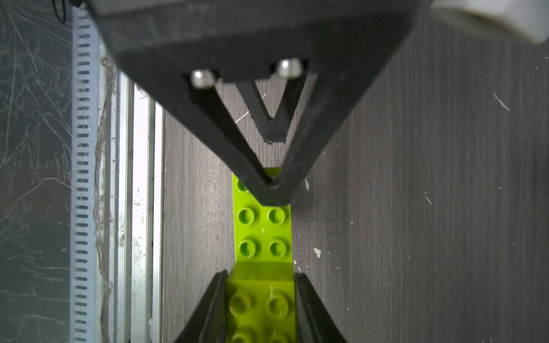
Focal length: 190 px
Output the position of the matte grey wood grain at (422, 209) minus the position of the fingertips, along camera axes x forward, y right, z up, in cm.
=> (11.2, 16.9, 1.4)
